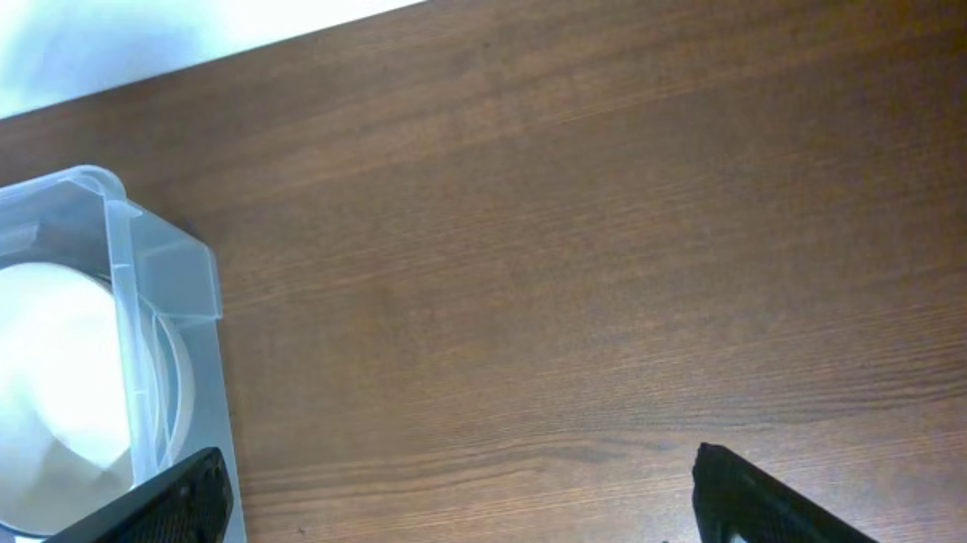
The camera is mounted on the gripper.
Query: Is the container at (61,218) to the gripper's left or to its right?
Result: left
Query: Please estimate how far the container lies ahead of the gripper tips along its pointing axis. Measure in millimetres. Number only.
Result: 294
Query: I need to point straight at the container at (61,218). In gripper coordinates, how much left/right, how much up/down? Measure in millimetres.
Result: left by 290; down by 41
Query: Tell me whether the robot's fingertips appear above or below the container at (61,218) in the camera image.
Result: below
